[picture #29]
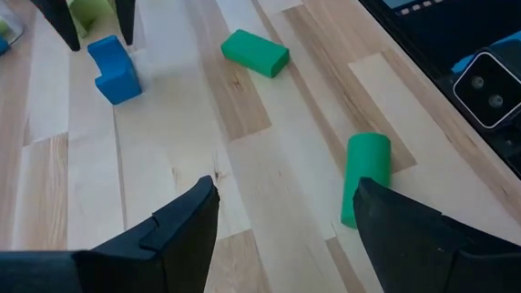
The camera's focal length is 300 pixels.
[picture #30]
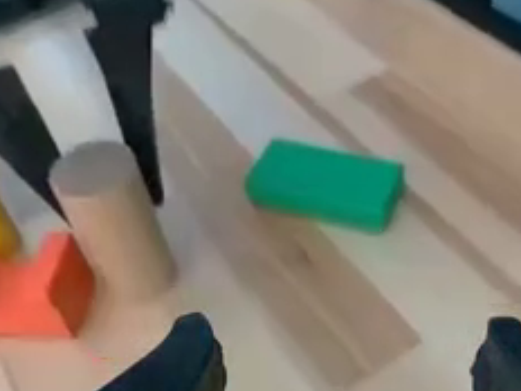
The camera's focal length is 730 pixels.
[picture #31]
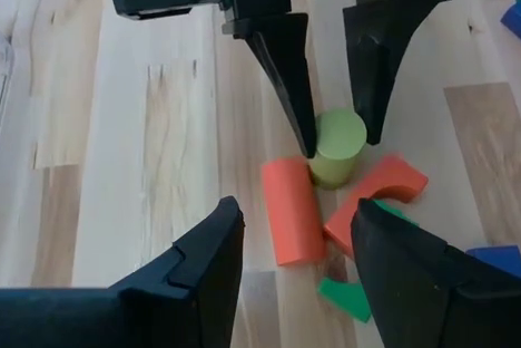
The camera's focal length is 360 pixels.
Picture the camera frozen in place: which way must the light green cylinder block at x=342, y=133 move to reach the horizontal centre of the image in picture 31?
left
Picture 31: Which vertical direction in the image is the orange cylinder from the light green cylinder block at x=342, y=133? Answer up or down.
down
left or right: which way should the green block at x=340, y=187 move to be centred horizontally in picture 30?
left
